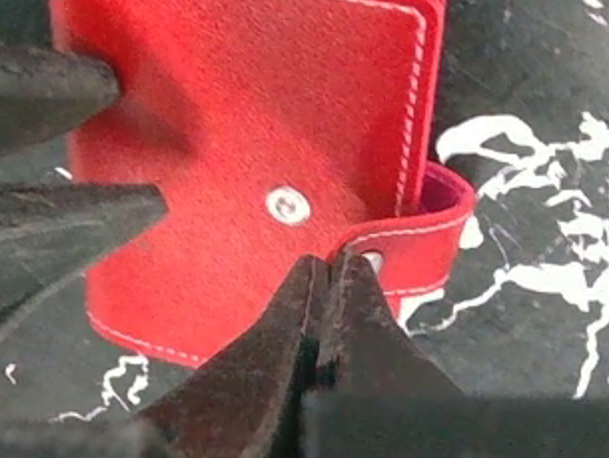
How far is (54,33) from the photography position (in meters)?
0.172

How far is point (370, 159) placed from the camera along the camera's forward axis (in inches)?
6.39

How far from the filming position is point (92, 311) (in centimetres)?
21.5

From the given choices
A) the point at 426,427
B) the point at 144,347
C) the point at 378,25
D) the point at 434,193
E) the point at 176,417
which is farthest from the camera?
the point at 144,347

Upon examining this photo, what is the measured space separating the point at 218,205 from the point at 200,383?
9.4 cm

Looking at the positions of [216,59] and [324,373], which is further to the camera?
[216,59]

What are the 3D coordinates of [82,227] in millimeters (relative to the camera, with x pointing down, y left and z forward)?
(-1, 38, 153)

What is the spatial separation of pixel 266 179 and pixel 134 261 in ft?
0.141

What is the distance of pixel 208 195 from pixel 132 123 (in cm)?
2.1

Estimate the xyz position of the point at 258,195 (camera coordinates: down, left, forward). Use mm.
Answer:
(-7, 9, 176)

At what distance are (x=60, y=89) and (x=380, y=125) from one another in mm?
59

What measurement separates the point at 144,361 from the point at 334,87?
12.4 centimetres

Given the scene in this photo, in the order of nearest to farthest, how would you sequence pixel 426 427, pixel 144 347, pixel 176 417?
1. pixel 426 427
2. pixel 176 417
3. pixel 144 347

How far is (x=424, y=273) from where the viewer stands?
166 millimetres

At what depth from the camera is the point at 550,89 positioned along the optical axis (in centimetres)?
16.1

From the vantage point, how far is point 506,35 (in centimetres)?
15.7

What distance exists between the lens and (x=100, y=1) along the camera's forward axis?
0.160m

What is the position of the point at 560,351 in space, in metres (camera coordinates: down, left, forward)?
(0.029, -0.061, 0.203)

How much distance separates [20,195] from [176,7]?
0.141ft

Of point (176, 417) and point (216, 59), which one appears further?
point (216, 59)

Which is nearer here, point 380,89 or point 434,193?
point 380,89

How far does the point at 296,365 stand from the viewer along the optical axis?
94 mm

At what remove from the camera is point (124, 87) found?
172mm
